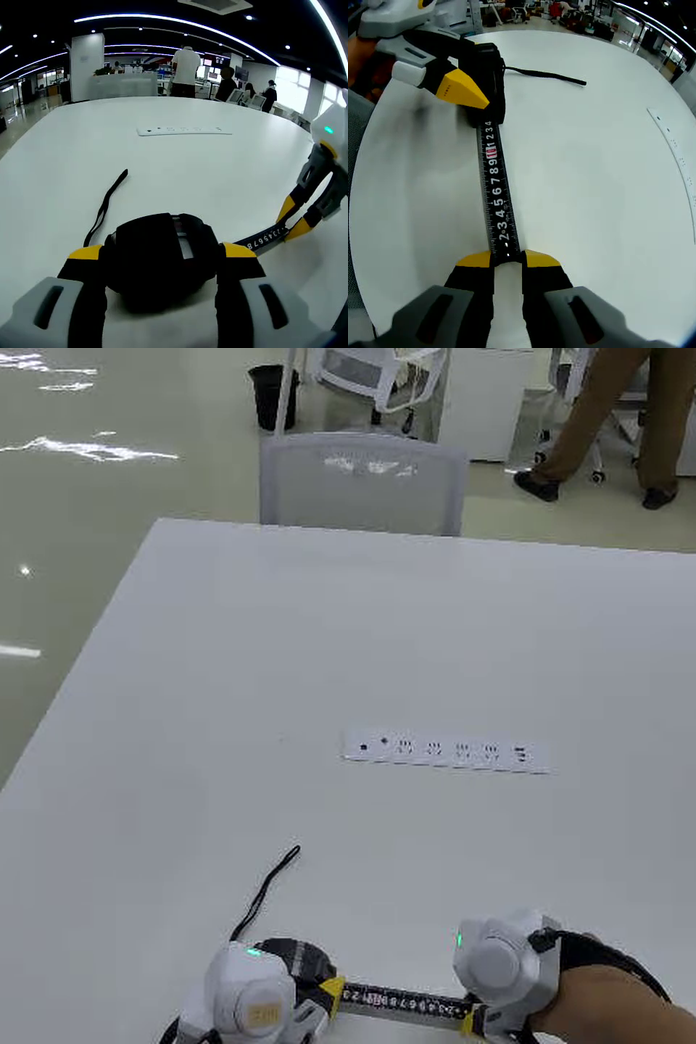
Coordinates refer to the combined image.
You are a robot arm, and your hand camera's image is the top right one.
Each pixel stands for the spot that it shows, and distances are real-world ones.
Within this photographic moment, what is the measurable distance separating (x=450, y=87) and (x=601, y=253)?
0.210 meters

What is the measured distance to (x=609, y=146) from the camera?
0.566 feet

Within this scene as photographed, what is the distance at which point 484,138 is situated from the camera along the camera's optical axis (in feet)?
0.483

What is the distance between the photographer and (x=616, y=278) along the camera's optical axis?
0.368 ft

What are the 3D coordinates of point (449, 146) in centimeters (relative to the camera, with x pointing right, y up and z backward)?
(-8.3, 3.3, -16.1)

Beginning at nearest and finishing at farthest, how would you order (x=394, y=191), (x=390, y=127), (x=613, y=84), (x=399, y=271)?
1. (x=399, y=271)
2. (x=394, y=191)
3. (x=390, y=127)
4. (x=613, y=84)

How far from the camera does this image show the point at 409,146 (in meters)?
0.160

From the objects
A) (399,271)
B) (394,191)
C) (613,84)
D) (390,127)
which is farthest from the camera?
(613,84)

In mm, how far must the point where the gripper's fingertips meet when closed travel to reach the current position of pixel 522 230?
19

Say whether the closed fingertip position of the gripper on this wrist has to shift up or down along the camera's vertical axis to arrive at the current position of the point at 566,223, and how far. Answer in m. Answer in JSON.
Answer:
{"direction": "up", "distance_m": 0.020}

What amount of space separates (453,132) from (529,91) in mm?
123

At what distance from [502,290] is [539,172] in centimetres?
12.1

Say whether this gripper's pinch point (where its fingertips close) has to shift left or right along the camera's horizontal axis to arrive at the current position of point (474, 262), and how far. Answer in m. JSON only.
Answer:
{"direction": "left", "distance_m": 0.022}

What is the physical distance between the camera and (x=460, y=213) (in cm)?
13.4

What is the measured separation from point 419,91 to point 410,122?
0.090 m

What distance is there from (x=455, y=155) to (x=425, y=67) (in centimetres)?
10.1

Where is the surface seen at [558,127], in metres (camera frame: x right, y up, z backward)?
(0.045, 0.056, -0.177)

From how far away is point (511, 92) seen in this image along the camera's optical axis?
0.656 feet

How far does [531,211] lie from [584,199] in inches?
2.16

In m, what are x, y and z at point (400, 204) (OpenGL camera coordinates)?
(-0.137, -0.033, -0.131)

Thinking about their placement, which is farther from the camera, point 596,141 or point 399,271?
point 596,141

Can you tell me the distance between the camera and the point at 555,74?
0.216m

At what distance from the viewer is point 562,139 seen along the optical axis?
6.71 inches

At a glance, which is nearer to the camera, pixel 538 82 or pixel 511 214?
pixel 511 214

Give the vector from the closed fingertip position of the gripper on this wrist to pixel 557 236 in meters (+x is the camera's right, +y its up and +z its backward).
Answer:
(0.040, 0.009, -0.007)

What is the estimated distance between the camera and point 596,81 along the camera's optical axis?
234 mm

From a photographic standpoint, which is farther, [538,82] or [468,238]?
[538,82]
